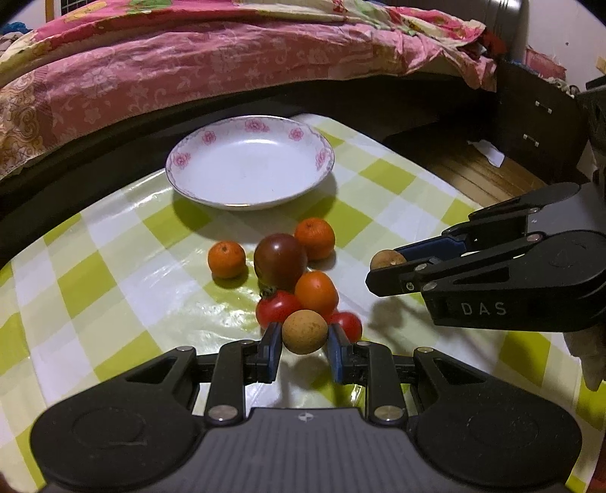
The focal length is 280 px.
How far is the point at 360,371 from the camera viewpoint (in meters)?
0.107

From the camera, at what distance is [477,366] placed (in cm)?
18.1

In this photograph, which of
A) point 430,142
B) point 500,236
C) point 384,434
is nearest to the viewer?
point 384,434

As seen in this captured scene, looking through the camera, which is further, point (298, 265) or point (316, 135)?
point (316, 135)

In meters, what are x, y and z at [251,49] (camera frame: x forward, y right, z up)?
(0.295, -0.073, 0.289)

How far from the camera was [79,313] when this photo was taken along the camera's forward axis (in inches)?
7.08

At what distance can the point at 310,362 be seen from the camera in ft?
0.599

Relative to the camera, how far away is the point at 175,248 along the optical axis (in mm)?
236

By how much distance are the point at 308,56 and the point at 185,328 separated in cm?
41.5

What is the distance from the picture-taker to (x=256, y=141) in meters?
0.336

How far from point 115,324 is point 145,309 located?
1.13 inches

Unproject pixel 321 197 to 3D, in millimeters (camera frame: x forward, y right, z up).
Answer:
(294, 17, 71)

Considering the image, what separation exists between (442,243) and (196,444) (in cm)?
17.1

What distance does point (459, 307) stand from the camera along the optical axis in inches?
4.02

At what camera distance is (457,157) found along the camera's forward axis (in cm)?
99.3

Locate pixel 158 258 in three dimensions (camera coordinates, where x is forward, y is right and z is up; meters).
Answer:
(0.227, -0.131, 0.005)

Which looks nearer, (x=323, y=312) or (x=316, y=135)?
(x=323, y=312)

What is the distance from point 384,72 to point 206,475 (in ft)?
2.104

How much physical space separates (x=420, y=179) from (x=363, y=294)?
0.642 feet

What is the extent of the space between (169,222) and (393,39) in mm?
612

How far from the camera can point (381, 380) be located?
0.079m

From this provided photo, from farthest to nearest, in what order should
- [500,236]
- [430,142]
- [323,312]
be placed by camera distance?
[430,142] > [323,312] > [500,236]

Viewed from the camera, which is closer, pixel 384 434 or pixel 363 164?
pixel 384 434
